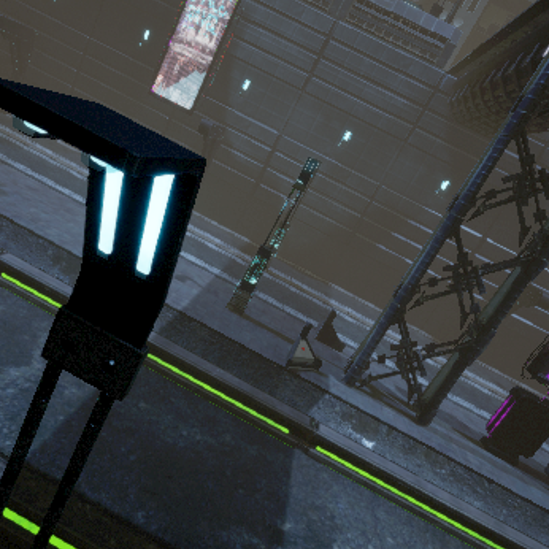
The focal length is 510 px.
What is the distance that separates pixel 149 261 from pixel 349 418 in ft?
47.4

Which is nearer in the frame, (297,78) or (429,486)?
(429,486)

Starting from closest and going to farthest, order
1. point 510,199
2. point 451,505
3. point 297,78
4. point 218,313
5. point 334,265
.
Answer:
point 451,505, point 510,199, point 218,313, point 297,78, point 334,265

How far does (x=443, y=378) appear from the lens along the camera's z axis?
1645 cm

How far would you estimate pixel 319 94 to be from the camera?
2751 cm

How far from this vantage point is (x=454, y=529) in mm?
13559

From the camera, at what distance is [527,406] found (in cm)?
1679

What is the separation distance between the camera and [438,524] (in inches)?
533

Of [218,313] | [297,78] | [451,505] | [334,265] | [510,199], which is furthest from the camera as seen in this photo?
[334,265]

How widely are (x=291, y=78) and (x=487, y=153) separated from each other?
49.5 ft

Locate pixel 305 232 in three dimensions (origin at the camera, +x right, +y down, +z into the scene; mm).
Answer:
(1589, -2302, 29270)

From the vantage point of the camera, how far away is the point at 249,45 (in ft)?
90.3

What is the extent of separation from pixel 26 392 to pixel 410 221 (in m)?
22.7

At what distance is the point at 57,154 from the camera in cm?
2590

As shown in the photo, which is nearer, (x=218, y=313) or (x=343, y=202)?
(x=218, y=313)

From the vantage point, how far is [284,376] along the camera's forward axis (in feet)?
50.1

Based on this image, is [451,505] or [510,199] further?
[510,199]

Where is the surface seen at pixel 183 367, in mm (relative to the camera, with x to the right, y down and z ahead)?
(-2558, 2579, 13674)

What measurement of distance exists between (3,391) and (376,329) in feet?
35.6

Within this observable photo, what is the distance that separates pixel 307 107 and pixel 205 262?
38.2 ft

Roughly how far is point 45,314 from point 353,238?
62.5ft

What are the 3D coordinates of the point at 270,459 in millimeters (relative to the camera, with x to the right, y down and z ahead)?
(-144, 4636, 12504)

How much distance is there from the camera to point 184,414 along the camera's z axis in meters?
12.3
